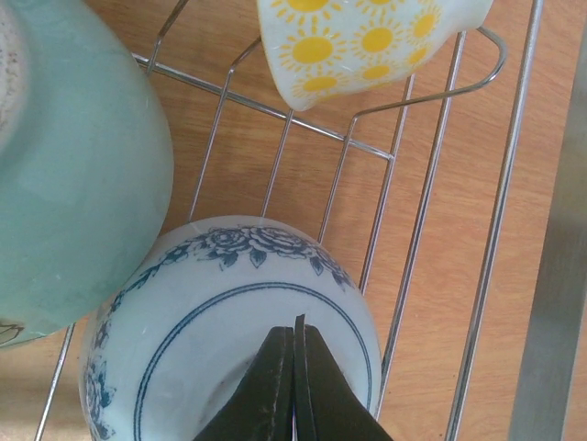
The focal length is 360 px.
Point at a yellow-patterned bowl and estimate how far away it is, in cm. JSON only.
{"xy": [328, 48], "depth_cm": 9.5}
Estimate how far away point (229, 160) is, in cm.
17.6
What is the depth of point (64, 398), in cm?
15.1
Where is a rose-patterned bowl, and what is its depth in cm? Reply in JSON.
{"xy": [171, 344], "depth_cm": 9.9}
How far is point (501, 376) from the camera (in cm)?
24.6
